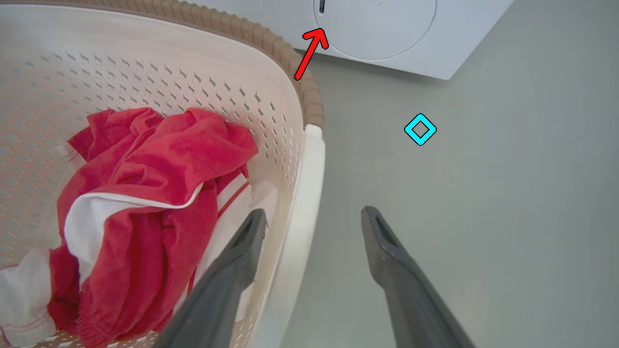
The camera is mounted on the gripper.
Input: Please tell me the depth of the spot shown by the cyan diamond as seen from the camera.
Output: 0.277 meters
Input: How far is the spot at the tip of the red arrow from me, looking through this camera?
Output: 0.218 meters
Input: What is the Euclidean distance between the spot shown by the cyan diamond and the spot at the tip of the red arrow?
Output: 0.155 meters
